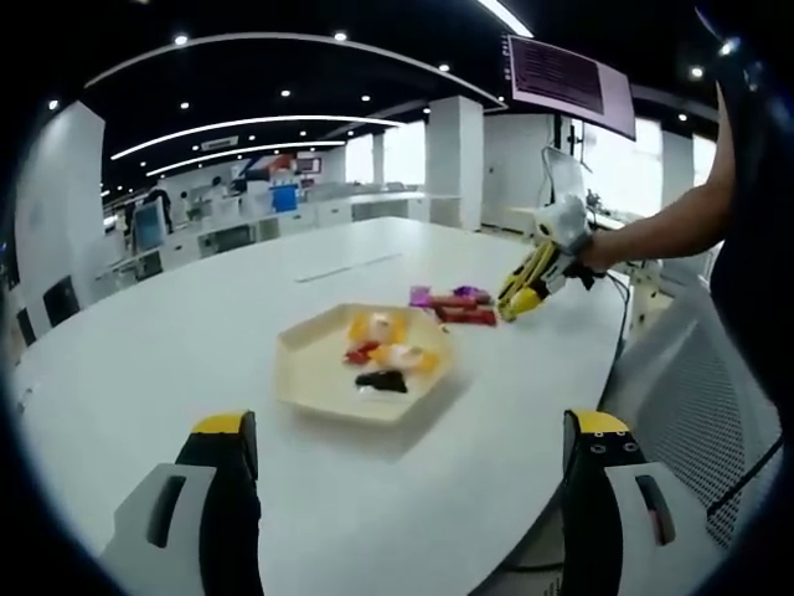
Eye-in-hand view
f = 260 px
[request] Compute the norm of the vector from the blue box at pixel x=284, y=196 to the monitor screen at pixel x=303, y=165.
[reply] 310.3cm
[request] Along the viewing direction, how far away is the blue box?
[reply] 220.8cm
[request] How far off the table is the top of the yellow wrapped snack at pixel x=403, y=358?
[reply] 2.5cm
